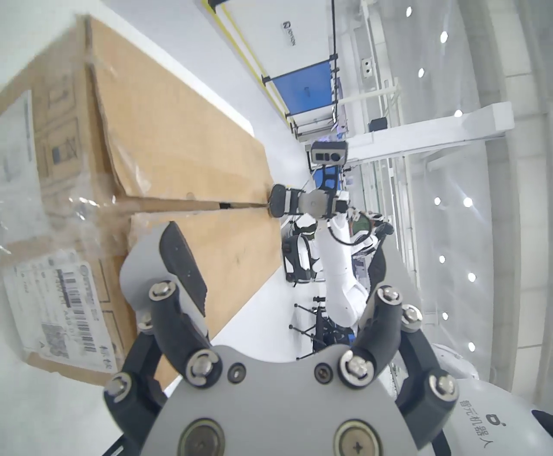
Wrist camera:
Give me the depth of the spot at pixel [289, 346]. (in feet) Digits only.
9
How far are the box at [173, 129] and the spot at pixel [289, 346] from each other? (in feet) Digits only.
10
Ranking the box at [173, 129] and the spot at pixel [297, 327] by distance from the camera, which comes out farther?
spot at pixel [297, 327]
